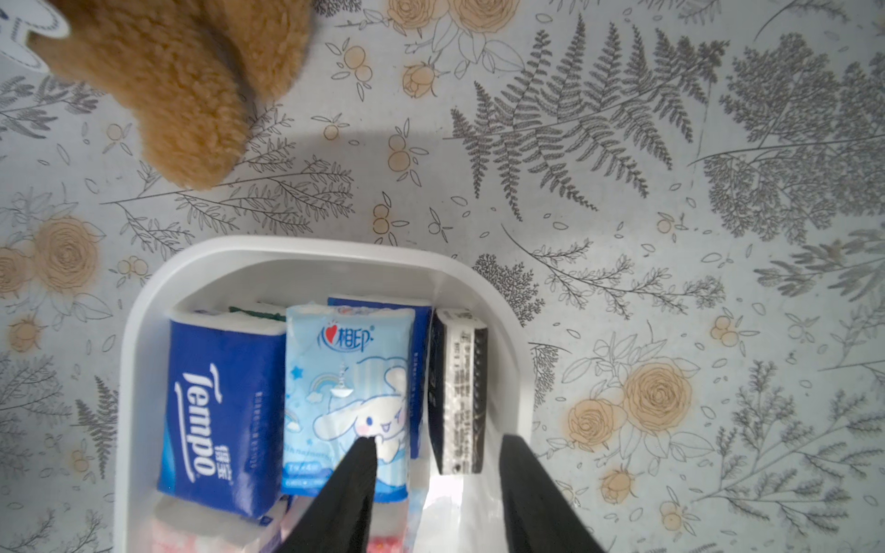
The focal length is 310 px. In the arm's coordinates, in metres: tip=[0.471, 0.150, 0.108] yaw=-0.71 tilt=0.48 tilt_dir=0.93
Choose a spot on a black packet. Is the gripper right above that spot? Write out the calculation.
Black packet: at (457, 387)
Spot straight below the gripper: (443, 404)
Offset right in the image: about 0.006 m
Offset up in the image: about 0.007 m
Image right, in the arm's axes = (cos(yaw), sin(yaw)) = (cos(-0.71), sin(-0.71)) = (0.758, -0.652)
Image up, in the arm's axes = (-sin(yaw), cos(yaw)) = (0.652, 0.758)
Move = offset right * image right + offset up * image up = 0.006 * (0.758, -0.652) + 0.007 * (0.652, 0.758) = (0.009, 0.001) m
Target = tip + move = (0.471, 0.150) + (0.009, 0.001) = (0.480, 0.151) m
Length of the move = sqrt(0.009^2 + 0.001^2) = 0.009 m
Lined up (within 0.02 m)? 0.009 < 0.02, so yes
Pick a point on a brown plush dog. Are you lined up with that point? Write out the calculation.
Brown plush dog: at (181, 82)
Spot straight below the gripper: (443, 404)
Offset right in the image: about -0.114 m
Offset up in the image: about 0.128 m
Image right, in the arm's axes = (cos(yaw), sin(yaw)) = (cos(-0.71), sin(-0.71)) = (0.758, -0.652)
Image up, in the arm's axes = (-sin(yaw), cos(yaw)) = (0.652, 0.758)
Move = offset right * image right + offset up * image up = -0.114 * (0.758, -0.652) + 0.128 * (0.652, 0.758) = (-0.003, 0.171) m
Target = tip + move = (0.471, 0.150) + (-0.003, 0.171) = (0.468, 0.321) m
Length of the move = sqrt((-0.003)^2 + 0.171^2) = 0.171 m
Lined up (within 0.02 m)? 0.171 >= 0.02, so no
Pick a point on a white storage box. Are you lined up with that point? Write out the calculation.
White storage box: at (143, 311)
Spot straight below the gripper: (443, 404)
Offset right in the image: about -0.118 m
Offset up in the image: about 0.037 m
Image right, in the arm's axes = (cos(yaw), sin(yaw)) = (cos(-0.71), sin(-0.71)) = (0.758, -0.652)
Image up, in the arm's axes = (-sin(yaw), cos(yaw)) = (0.652, 0.758)
Move = offset right * image right + offset up * image up = -0.118 * (0.758, -0.652) + 0.037 * (0.652, 0.758) = (-0.065, 0.105) m
Target = tip + move = (0.471, 0.150) + (-0.065, 0.105) = (0.406, 0.255) m
Length of the move = sqrt((-0.065)^2 + 0.105^2) = 0.123 m
Lined up (within 0.02 m)? 0.123 >= 0.02, so no
